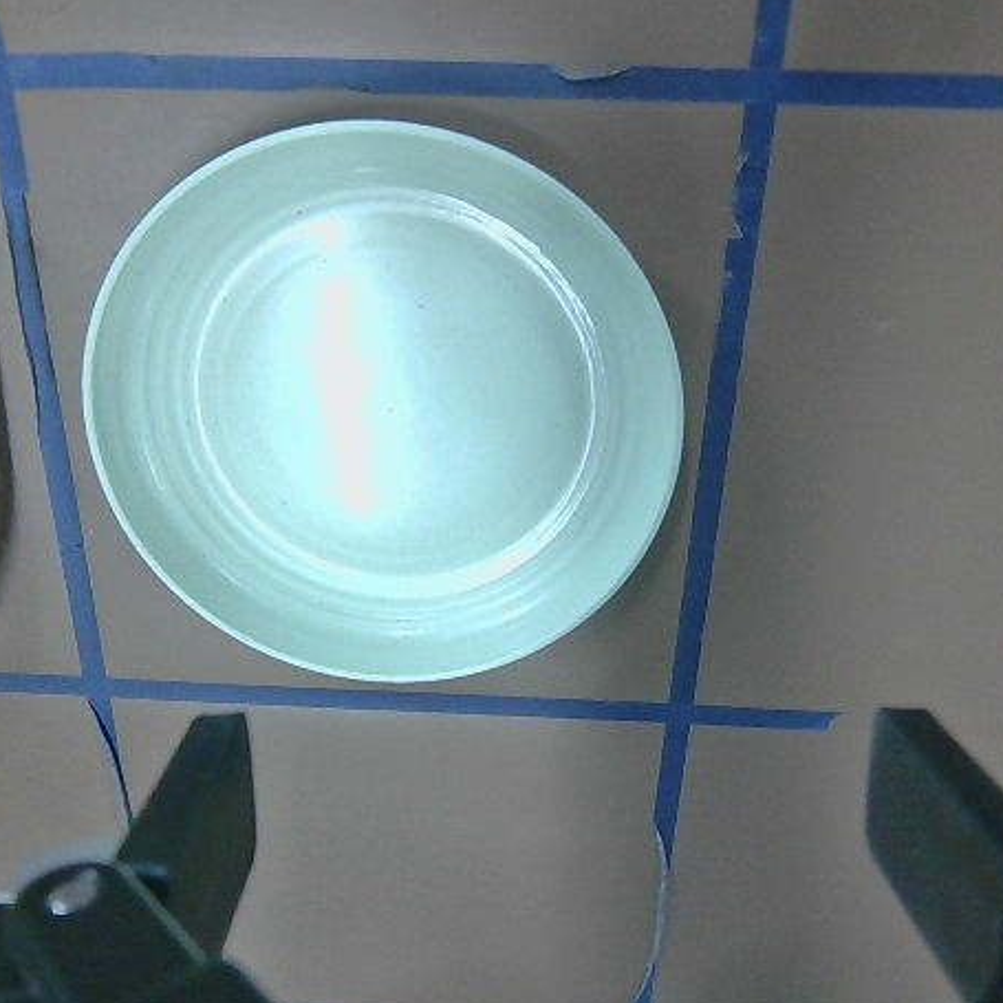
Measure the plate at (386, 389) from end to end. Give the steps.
Actual size ≈ 19.5 cm
Edge pixels: (84, 401), (682, 401)
Size in the image = 682 - 84 = 598 px
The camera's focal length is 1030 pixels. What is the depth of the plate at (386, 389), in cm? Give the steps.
Depth = focal length * actual size / size in the image = 1030 * 19.5 / 598 = 33.6 cm
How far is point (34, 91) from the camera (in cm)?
32.2
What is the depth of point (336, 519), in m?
0.375
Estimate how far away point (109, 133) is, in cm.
32.7
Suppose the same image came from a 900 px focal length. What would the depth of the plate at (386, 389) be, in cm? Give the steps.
Depth = focal length * actual size / size in the image = 900 * 19.5 / 598 = 29.3 cm
